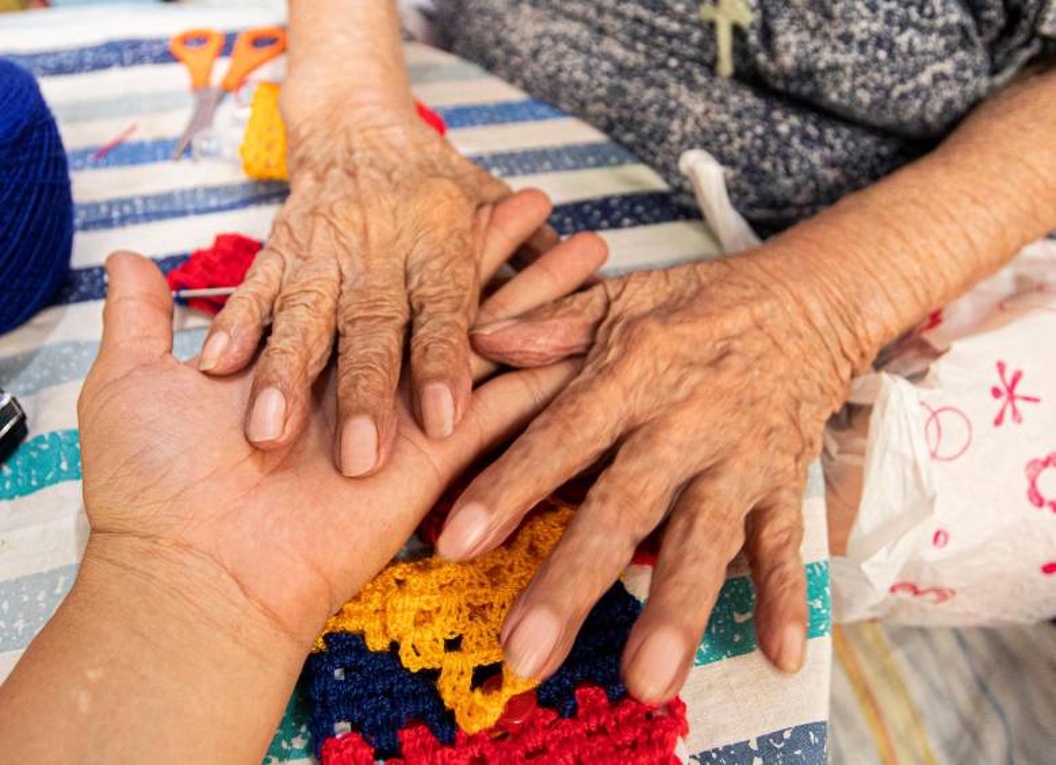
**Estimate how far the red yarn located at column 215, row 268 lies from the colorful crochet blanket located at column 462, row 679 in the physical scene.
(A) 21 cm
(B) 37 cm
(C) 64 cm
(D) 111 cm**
(A)

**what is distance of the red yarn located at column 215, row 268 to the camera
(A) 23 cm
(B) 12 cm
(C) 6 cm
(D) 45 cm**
(D)

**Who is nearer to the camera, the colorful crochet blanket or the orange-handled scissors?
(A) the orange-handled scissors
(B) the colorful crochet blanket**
(B)

